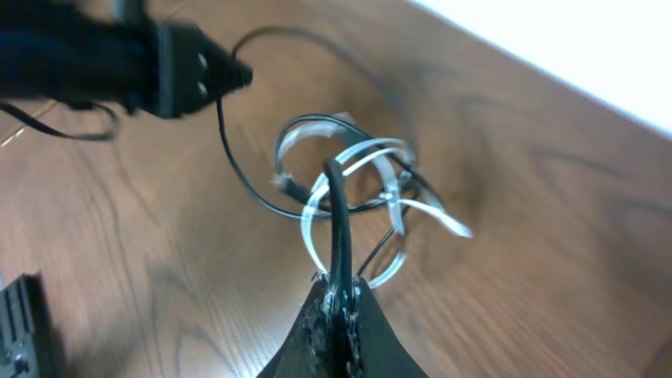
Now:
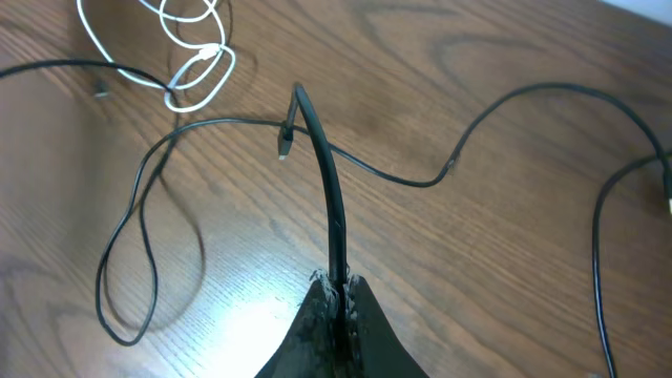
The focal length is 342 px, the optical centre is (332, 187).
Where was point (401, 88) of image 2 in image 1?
[564, 231]
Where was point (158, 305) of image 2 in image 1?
hidden
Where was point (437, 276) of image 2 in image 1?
out of view
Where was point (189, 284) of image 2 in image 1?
hidden
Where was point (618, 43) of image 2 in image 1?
out of view
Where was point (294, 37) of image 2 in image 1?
[465, 158]
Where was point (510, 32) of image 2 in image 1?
out of view
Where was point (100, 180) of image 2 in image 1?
[259, 226]
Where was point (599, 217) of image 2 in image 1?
out of view
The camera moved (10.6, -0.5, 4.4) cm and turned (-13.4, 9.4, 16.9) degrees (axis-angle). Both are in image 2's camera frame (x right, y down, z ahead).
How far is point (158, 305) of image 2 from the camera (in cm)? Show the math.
Same point in image 1: hidden, so can't triangulate
Depth: about 36.3 cm
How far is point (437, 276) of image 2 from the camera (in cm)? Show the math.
Same point in image 1: out of view, so can't triangulate
Depth: about 31.4 cm
